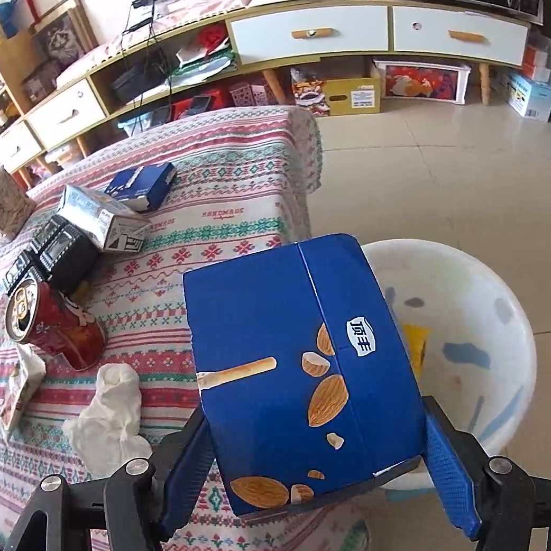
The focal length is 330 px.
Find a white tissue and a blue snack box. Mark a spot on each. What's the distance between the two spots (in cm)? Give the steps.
White tissue: pixel (104, 438), depth ≈ 16.4 cm
Blue snack box: pixel (259, 311), depth ≈ 11.0 cm
Difference across the image ≈ 14.1 cm
Depth difference = 16.4 − 11.0 = 5.4 cm
Total distance = √(difference across the image² + depth difference²) = √(14.1² + 5.4²) = 15.1 cm
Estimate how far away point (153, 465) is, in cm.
7.3
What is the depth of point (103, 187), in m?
0.35
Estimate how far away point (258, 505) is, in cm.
8.7
